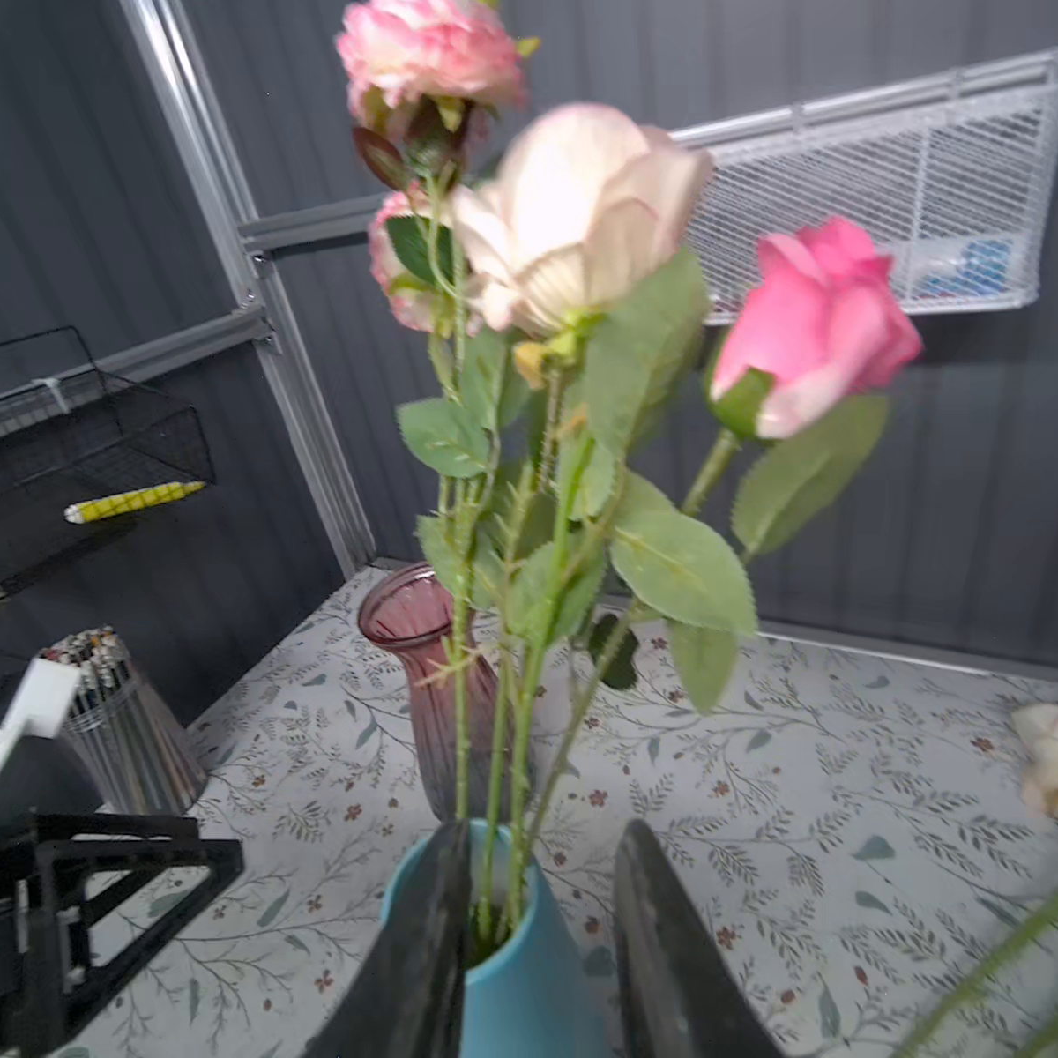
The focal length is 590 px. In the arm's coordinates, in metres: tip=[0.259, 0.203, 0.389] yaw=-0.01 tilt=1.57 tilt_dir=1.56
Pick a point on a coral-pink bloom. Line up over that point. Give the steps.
Coral-pink bloom: at (824, 332)
Where the gripper would land: below the image
Offset right in the image ≈ 0.083 m
Offset up in the image ≈ 0.104 m
Image right, in the arm's axes = (cos(yaw), sin(yaw)) = (cos(-0.01), sin(-0.01)) = (1.000, -0.010)
Image up, in the arm's axes = (-sin(yaw), cos(yaw)) = (0.010, 1.000)
Move = offset right × image right + offset up × image up = 0.083 × (1.000, -0.010) + 0.104 × (0.010, 1.000) = (0.084, 0.103) m
Target = tip + move = (0.259, 0.203) + (0.084, 0.103) = (0.343, 0.306) m
Length of the move = √(0.084² + 0.103²) = 0.133 m
Lined up before the move (within 0.02 m)? 0.133 ≥ 0.02, so no
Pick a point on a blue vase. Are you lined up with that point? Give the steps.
Blue vase: at (531, 1011)
Where the gripper would land: below the image
Offset right in the image ≈ -0.045 m
Offset up in the image ≈ 0.075 m
Image right, in the arm's axes = (cos(yaw), sin(yaw)) = (cos(-0.01), sin(-0.01)) = (1.000, -0.010)
Image up, in the arm's axes = (-sin(yaw), cos(yaw)) = (0.010, 1.000)
Move = offset right × image right + offset up × image up = -0.045 × (1.000, -0.010) + 0.075 × (0.010, 1.000) = (-0.044, 0.075) m
Target = tip + move = (0.259, 0.203) + (-0.044, 0.075) = (0.215, 0.278) m
Length of the move = √((-0.044)² + 0.075²) = 0.087 m
Lined up (within 0.02 m)? 0.087 ≥ 0.02, so no
